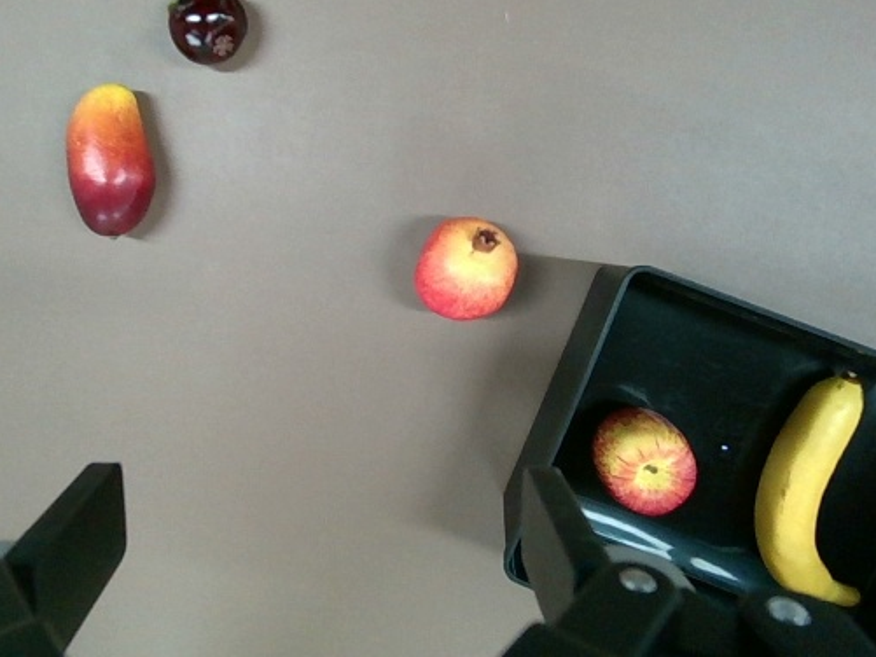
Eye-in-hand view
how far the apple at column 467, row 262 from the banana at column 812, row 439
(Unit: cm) 29.8
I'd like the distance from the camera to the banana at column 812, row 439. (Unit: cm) 50.9
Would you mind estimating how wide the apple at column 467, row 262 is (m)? 0.072
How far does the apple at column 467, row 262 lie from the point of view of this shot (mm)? 489
